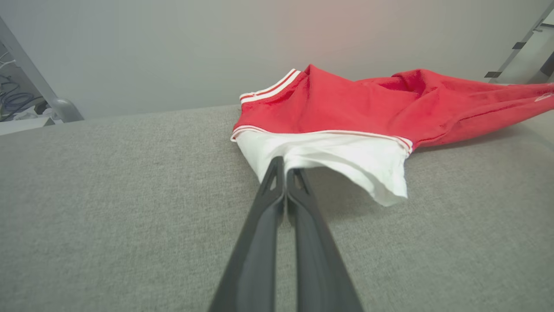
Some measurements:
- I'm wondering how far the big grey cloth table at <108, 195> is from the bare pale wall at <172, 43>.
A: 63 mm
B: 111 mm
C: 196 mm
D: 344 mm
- D
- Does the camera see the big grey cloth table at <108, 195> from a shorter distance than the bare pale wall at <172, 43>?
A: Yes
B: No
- A
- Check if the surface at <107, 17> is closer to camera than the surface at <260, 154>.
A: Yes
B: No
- B
